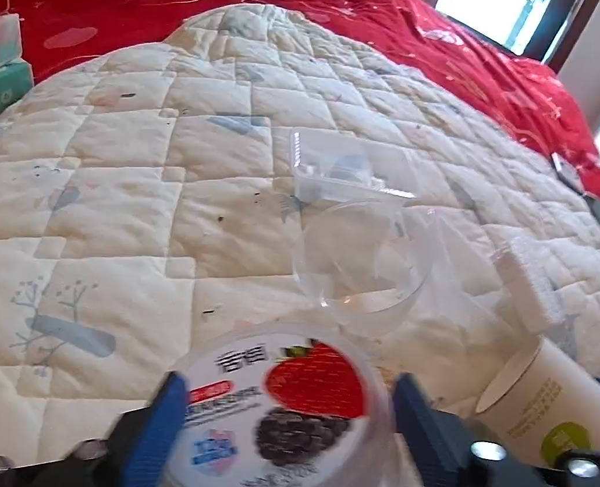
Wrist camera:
[request] At which pixel can you see a quilt, and how far away, in centimeters?
[reply] <55, 236>, 17 cm
[request] Which of the two, the point at <24, 216> or the point at <223, 392>, is further from the camera?
[reply] the point at <24, 216>
[request] Range to the yogurt tub at <282, 445>? Report lengths in centimeters. Round it.
[reply] 9 cm
